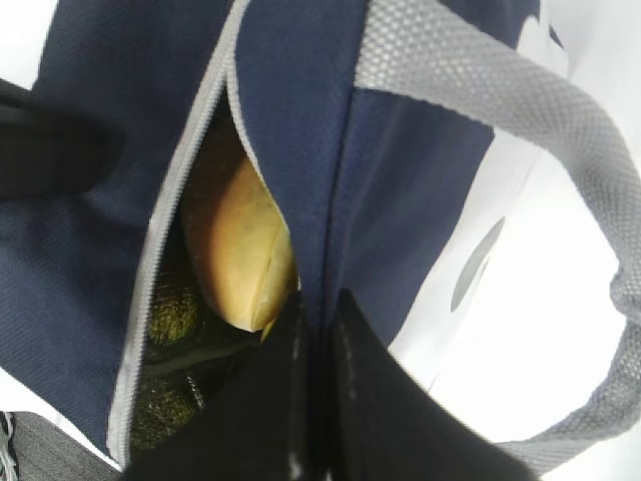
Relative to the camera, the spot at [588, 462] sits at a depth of 31.5 cm.
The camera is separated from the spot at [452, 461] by 5.8 cm.
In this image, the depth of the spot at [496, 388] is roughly 33.2 cm.
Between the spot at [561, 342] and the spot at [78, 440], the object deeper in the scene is the spot at [78, 440].
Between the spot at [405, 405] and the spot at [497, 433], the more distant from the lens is the spot at [497, 433].
